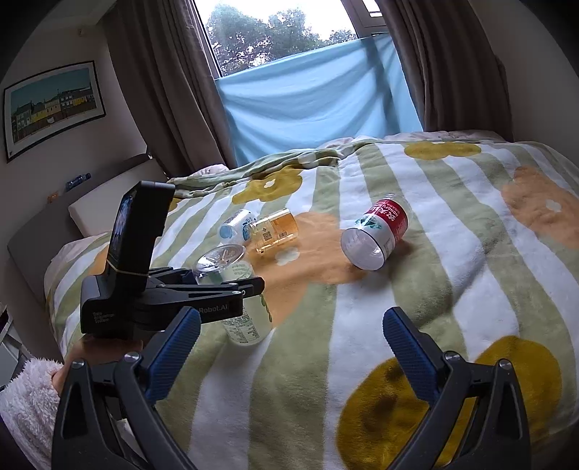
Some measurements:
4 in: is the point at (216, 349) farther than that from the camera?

Yes.

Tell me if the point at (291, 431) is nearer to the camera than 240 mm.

Yes.

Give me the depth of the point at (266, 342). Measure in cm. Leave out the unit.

23.5

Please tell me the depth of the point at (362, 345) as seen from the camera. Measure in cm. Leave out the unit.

18.6

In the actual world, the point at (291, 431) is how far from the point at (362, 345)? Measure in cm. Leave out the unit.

10.3

